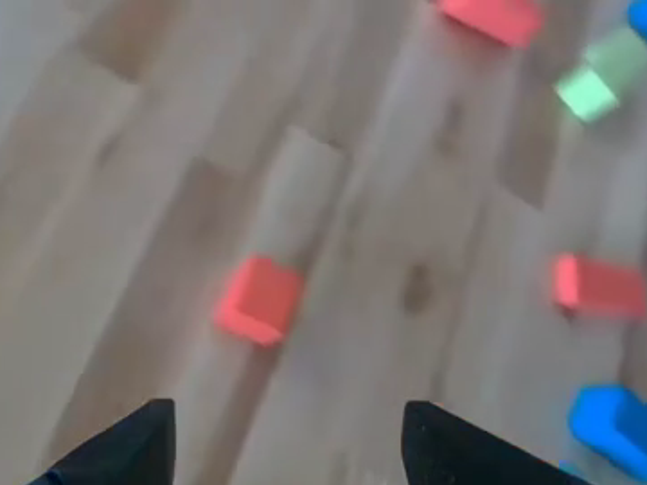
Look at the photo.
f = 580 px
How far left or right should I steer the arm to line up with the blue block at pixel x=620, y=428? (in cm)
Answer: 20.7 to the right
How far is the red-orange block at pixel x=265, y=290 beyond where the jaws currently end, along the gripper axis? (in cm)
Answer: 17.9
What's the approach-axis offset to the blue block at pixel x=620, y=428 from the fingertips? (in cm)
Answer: 20.1
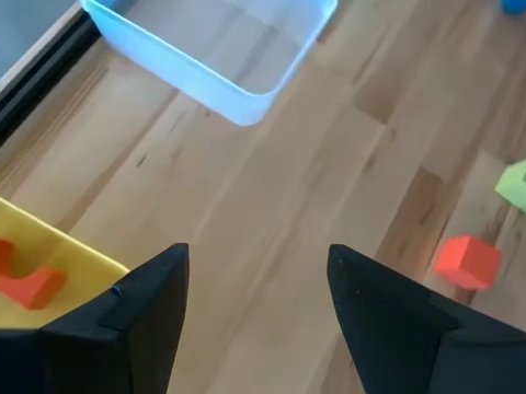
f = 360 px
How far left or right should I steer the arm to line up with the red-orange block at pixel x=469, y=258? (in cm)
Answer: 17.4 to the right
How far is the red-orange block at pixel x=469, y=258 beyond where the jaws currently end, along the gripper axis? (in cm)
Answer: 14.7
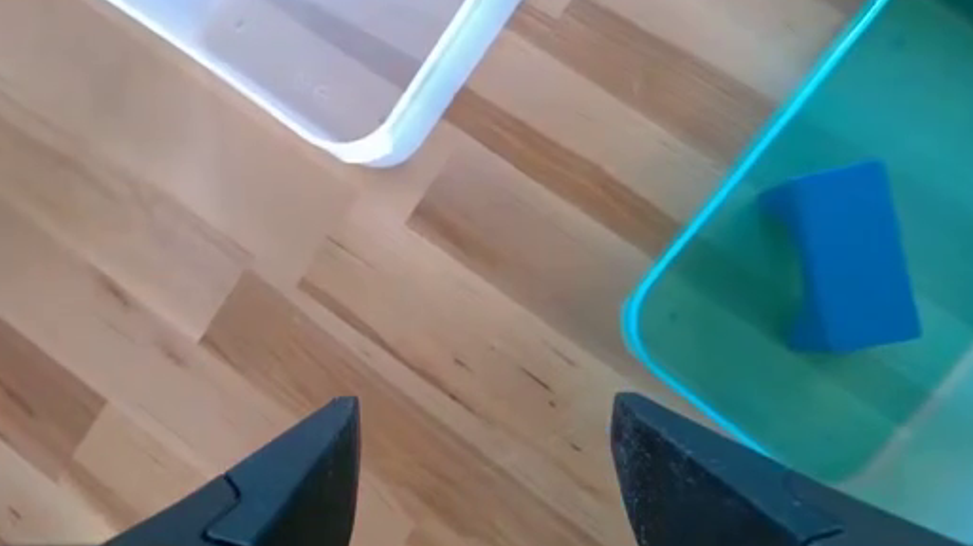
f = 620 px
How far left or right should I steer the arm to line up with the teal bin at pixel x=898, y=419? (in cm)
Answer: 16.7 to the right
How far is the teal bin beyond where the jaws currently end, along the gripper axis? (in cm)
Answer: 10.9
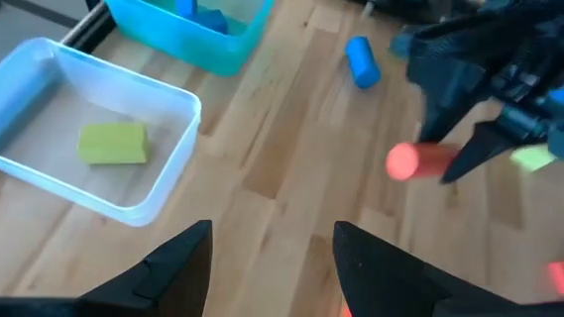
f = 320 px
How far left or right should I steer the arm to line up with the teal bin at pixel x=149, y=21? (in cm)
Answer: 12.8 to the left
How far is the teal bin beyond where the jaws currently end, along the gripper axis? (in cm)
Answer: 31.7
